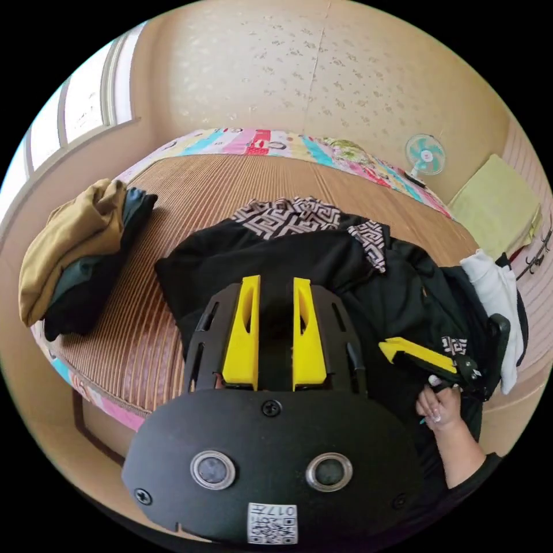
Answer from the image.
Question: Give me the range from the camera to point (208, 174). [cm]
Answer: 42.8 cm.

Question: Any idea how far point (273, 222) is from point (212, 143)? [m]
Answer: 0.858 m.

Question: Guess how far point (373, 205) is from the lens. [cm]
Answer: 46.9 cm.

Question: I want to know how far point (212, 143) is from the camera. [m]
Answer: 0.674 m.

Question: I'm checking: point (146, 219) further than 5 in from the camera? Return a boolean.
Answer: True

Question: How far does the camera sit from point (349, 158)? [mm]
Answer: 841 mm.

